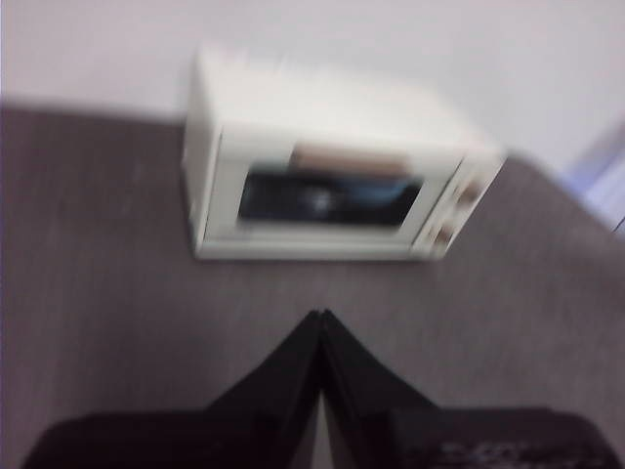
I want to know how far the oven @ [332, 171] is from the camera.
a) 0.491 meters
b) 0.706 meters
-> a
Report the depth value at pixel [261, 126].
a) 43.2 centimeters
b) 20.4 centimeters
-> a
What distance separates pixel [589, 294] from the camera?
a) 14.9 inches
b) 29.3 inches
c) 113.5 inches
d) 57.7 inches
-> b
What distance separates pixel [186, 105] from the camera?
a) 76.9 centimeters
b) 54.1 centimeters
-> a
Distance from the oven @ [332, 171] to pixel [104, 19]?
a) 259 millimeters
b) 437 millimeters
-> b
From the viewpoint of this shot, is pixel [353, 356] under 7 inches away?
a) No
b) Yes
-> b
